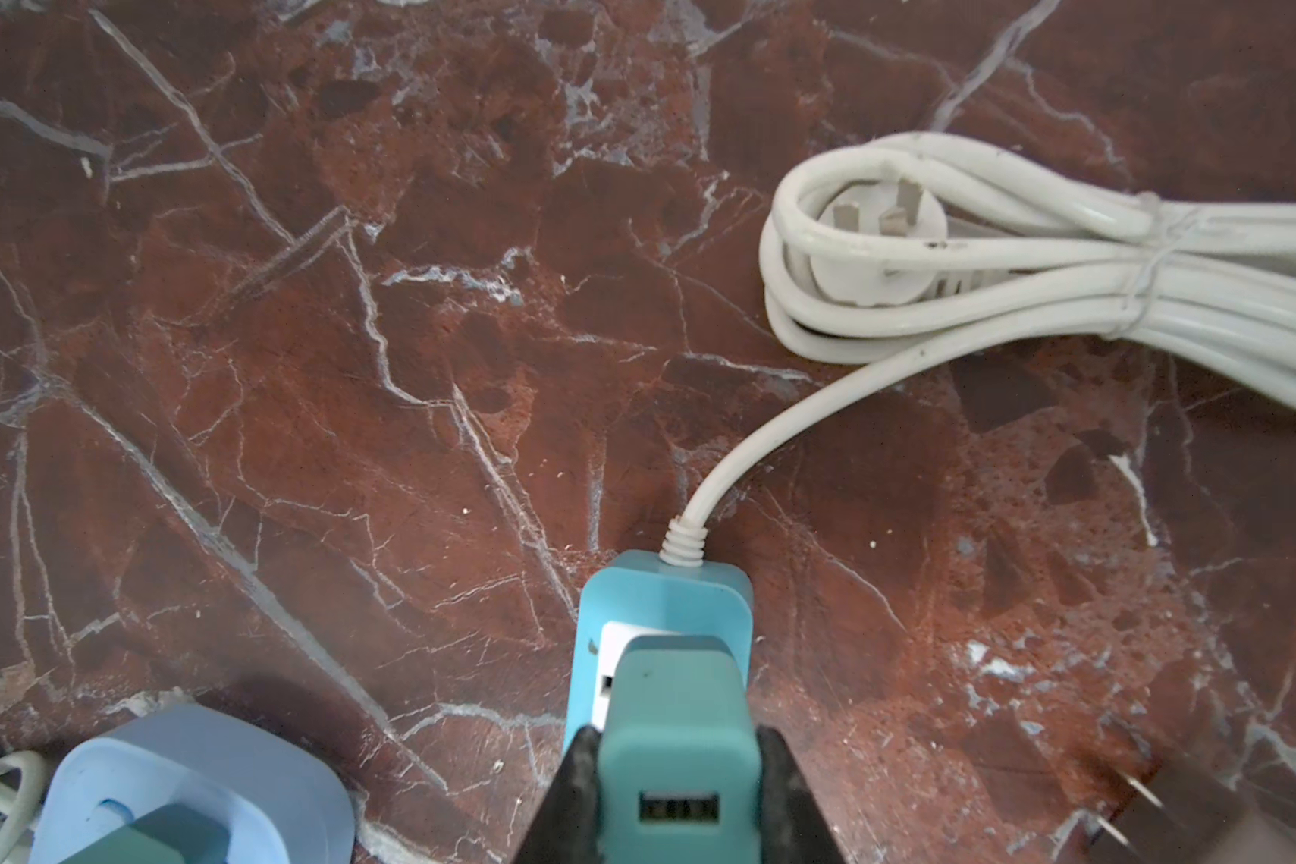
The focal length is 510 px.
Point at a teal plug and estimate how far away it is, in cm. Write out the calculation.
Location: (677, 747)
Opposite edges: (598, 772), (760, 772)
Apparent span = 760 - 598 = 162 px
Physical span ≈ 2.5 cm
Depth = focal length · physical span / apparent span = 510 · 2.5 / 162 = 7.9 cm
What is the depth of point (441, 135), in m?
0.19
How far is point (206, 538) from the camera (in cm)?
20.1
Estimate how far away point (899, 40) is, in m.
0.17
